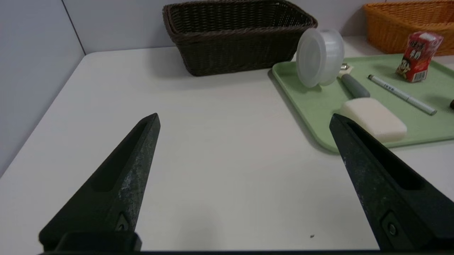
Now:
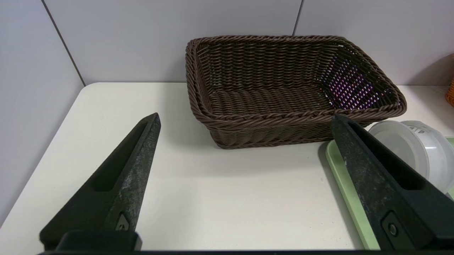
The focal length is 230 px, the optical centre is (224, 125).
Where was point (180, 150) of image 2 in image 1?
[164, 80]
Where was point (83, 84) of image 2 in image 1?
[84, 53]
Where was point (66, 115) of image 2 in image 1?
[73, 72]
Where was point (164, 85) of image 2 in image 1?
[150, 50]
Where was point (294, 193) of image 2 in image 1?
[249, 93]
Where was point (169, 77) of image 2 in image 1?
[153, 43]
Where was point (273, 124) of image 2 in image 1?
[224, 36]
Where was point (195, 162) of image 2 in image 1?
[176, 85]
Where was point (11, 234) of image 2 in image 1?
[45, 128]
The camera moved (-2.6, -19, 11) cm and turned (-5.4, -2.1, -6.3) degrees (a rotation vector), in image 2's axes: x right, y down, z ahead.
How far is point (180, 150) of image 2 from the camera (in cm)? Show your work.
In image 1: (164, 80)
Lens distortion: small
Without the rotation = (164, 80) rotated by (5.4, 2.1, 6.3) degrees = (178, 52)
Parallax in y = 52 − 150 = -98 px
Pixels from centre = 52 − 125 = -73 px
Depth = (focal length × move down − pixels from centre × move ahead) ÷ parallax = (230 × (-19) − (-73) × 11) ÷ (-98) = (-4370 − (-803)) ÷ (-98) = -3567 ÷ (-98) = 36.4 cm
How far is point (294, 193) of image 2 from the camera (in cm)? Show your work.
In image 1: (249, 93)
Lens distortion: small
Without the rotation = (249, 93) rotated by (5.4, 2.1, 6.3) degrees = (263, 74)
Parallax in y = 74 − 193 = -119 px
Pixels from centre = 74 − 125 = -51 px
Depth = (focal length × move down − pixels from centre × move ahead) ÷ parallax = (230 × (-19) − (-51) × 11) ÷ (-119) = (-4370 − (-561)) ÷ (-119) = -3809 ÷ (-119) = 32.0 cm
